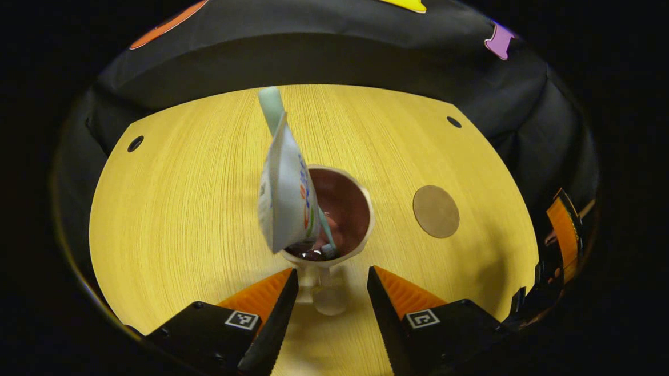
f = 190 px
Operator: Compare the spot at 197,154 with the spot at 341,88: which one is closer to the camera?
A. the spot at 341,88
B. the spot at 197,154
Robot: B. the spot at 197,154
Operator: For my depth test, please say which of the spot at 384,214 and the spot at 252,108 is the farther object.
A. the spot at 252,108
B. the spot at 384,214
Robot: A. the spot at 252,108
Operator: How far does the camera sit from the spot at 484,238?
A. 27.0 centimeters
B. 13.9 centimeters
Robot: A. 27.0 centimeters
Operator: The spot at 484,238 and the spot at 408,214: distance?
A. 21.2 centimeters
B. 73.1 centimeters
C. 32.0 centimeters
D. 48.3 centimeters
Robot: A. 21.2 centimeters
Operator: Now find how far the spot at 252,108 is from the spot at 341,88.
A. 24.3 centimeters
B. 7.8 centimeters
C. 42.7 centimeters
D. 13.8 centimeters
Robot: A. 24.3 centimeters
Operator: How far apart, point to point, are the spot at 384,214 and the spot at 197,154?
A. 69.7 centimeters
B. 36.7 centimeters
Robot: B. 36.7 centimeters
